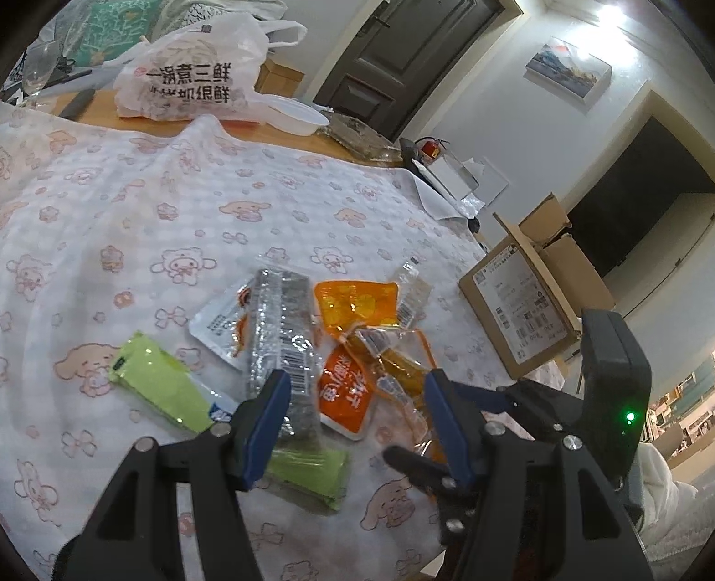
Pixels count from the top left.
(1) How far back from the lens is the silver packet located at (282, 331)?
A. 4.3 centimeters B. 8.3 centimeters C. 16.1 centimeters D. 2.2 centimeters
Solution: C
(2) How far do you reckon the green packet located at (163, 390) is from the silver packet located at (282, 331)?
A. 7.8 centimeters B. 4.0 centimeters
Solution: A
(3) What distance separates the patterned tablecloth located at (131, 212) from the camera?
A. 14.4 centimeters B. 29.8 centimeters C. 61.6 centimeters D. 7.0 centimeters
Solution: A
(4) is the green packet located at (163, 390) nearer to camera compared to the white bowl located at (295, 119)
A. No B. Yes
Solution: B
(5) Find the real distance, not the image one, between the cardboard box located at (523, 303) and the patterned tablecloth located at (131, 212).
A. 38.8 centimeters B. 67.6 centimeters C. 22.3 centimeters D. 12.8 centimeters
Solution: A
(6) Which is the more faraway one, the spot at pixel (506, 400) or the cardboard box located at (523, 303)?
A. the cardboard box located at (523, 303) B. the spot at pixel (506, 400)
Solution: A
